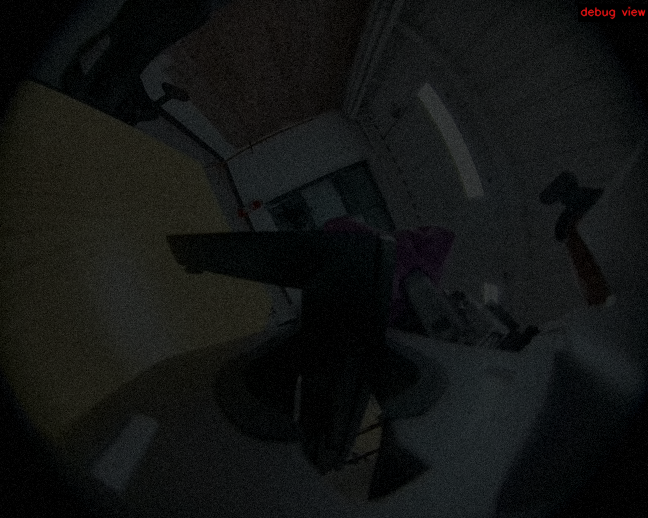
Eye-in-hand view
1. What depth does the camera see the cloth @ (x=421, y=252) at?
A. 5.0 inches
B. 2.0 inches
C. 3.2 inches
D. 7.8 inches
A. 5.0 inches
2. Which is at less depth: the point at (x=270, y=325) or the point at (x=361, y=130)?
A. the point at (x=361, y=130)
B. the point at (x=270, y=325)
B. the point at (x=270, y=325)
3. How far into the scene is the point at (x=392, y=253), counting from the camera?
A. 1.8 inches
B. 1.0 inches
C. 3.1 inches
C. 3.1 inches
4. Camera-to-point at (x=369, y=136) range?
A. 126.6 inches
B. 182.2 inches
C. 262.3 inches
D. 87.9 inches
D. 87.9 inches
